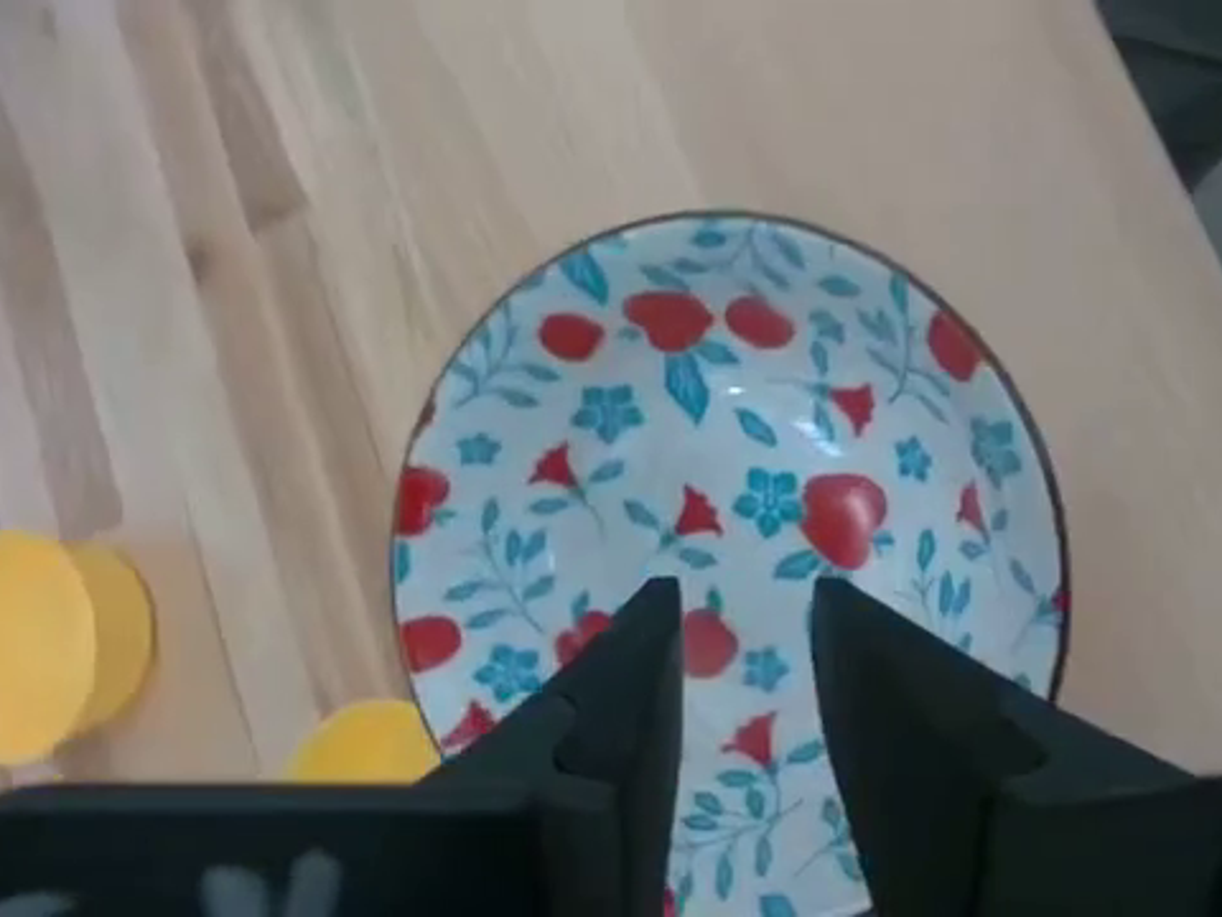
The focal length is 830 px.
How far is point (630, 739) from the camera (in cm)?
6.4
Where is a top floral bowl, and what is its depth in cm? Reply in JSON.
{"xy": [729, 416], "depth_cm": 18.1}
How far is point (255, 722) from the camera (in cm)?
42.8
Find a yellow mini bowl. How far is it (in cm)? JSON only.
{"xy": [39, 627], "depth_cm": 42.6}
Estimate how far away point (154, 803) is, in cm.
3.6
